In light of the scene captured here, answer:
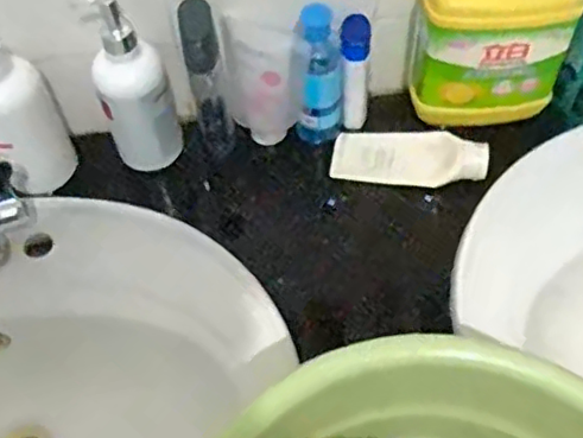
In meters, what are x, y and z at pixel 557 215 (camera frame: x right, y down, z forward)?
(0.260, -0.004, 0.699)

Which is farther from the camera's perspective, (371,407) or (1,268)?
(1,268)

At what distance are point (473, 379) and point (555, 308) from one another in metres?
0.272

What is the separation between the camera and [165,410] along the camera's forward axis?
2.591 feet

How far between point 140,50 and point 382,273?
32.5 centimetres

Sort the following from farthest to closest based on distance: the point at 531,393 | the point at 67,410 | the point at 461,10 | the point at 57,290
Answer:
the point at 67,410, the point at 57,290, the point at 461,10, the point at 531,393

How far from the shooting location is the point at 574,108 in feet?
2.470

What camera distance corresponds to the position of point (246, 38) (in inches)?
27.19

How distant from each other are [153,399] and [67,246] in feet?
0.662

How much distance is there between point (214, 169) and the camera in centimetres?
77.8

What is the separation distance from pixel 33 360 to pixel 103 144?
23.2 cm

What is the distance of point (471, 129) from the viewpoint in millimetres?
793

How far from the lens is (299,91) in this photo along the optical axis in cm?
70.9

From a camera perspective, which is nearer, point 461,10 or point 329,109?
point 461,10

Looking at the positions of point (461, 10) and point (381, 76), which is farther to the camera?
point (381, 76)

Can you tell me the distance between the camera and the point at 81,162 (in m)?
0.778

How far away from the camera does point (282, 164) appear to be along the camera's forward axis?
0.772 metres

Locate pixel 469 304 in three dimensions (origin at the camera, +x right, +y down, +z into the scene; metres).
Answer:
(0.160, 0.076, 0.648)

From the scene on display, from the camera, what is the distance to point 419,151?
733mm

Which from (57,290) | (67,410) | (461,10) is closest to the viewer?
(461,10)

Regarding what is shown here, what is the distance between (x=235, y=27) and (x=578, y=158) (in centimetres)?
37.0

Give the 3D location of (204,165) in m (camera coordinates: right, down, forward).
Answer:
(-0.093, -0.058, 0.777)

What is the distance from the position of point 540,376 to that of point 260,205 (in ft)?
1.239
